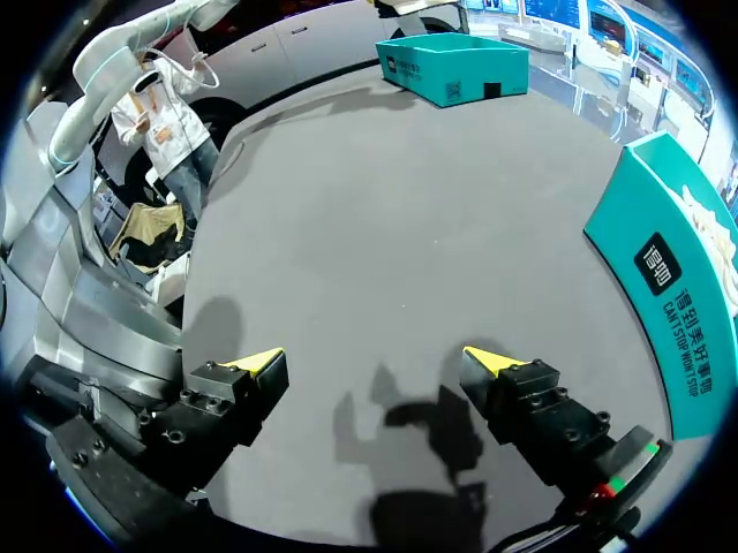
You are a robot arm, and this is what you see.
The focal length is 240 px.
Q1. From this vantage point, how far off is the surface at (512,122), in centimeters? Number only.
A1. 37.9

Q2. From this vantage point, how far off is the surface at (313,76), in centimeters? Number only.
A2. 188.8

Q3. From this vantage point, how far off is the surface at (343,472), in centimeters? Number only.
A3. 17.3

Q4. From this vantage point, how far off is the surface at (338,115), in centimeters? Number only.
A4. 54.3

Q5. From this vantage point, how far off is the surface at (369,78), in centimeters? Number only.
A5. 69.0

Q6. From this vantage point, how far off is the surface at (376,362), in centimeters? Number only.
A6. 22.9

